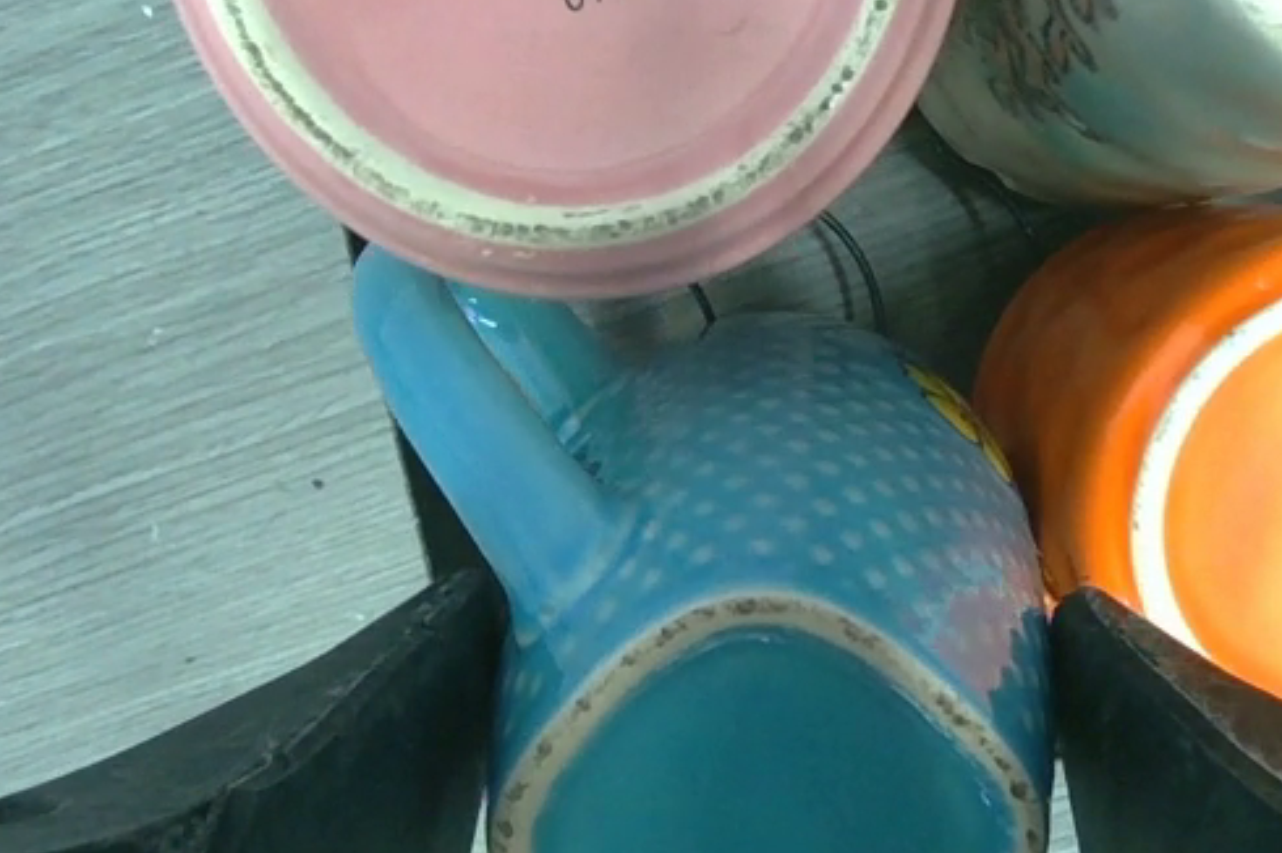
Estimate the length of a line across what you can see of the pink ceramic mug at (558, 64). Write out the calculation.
True size ≈ 7.6 cm
Opposite edges: (205, 64), (930, 64)
Apparent size = 930 - 205 = 725 px
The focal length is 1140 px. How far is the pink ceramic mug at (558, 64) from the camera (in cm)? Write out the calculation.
Distance = focal length · true size / apparent size = 1140 · 7.6 / 725 = 12.0 cm
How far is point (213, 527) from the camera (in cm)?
27.4
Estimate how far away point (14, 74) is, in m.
0.25
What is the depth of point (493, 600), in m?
0.14
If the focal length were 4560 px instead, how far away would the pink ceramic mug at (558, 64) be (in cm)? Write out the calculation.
Distance = focal length · true size / apparent size = 4560 · 7.6 / 725 = 47.8 cm
